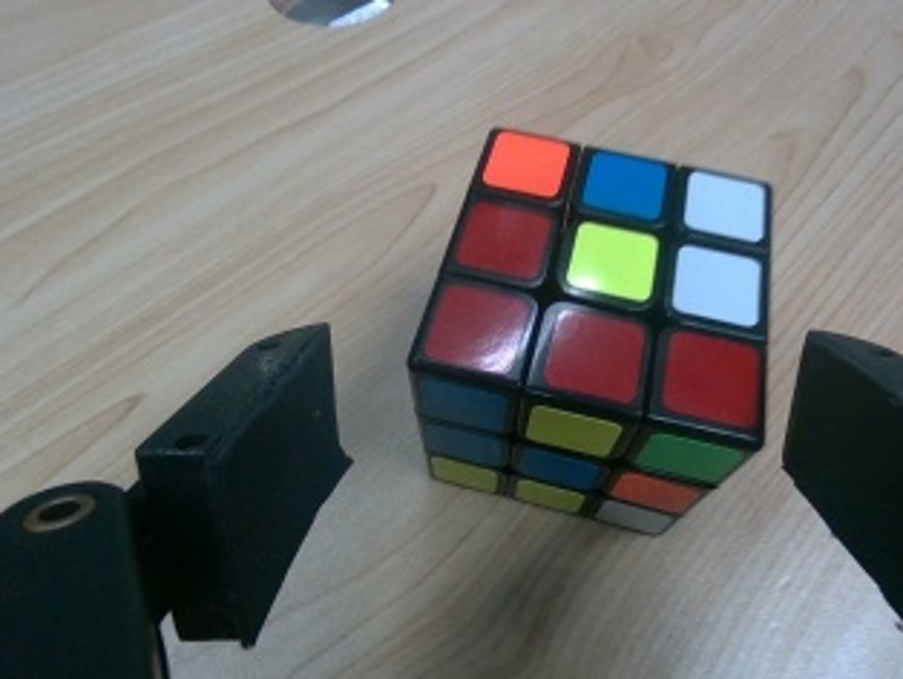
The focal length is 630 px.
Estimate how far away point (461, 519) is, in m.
0.141
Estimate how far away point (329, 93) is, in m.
0.207
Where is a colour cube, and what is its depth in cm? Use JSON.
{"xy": [588, 352], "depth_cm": 9.9}
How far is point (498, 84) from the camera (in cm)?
21.3
